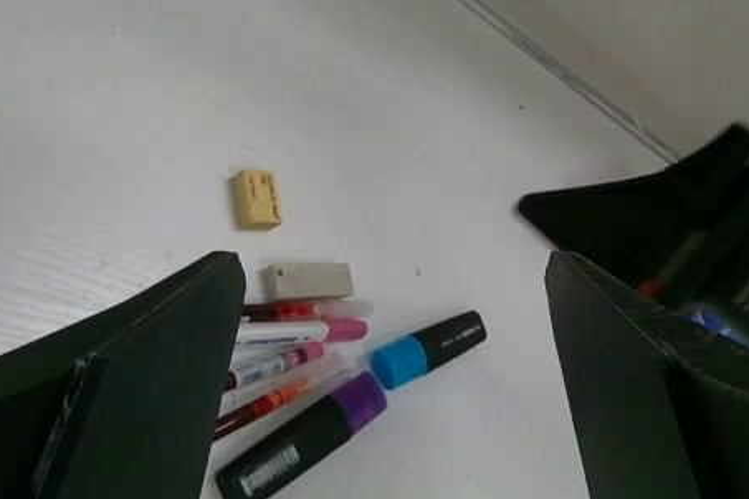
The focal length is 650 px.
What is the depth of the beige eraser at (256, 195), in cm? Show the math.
Real size ≈ 3.4 cm
Endpoints: (254, 171), (260, 228)
Apparent size = √((260 − 254)² + (228 − 171)²) = 57 px
Depth = focal length × real size ÷ apparent size = 650 × 3.4 ÷ 57 = 38.8 cm
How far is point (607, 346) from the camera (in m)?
0.10
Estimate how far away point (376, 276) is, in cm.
42.5
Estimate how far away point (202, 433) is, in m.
0.12
